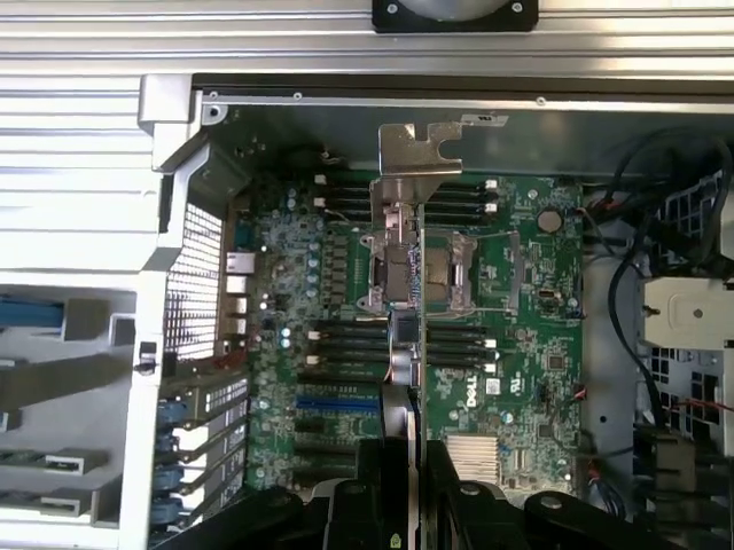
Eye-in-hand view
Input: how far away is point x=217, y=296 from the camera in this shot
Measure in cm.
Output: 36.6 centimeters
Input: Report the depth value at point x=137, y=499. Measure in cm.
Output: 24.4 centimeters
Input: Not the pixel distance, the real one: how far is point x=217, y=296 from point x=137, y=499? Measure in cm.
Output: 16.2 centimeters
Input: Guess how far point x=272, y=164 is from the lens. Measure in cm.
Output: 39.9 centimeters
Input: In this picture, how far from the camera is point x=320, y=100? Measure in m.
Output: 0.254 meters
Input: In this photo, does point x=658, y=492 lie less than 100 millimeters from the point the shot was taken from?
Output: No
